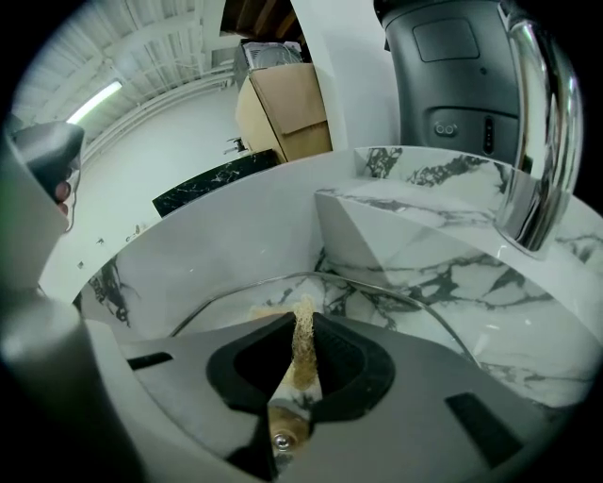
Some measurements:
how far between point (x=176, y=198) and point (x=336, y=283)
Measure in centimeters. My estimate is 58.9 cm.
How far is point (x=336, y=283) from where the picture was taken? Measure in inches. Looks like 8.2 in.
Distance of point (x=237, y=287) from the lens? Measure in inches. 6.8 in or so.
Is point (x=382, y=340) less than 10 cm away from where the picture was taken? yes
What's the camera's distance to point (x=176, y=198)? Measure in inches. Roughly 15.9 in.
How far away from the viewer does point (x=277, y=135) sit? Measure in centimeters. It's 43.6 cm away.
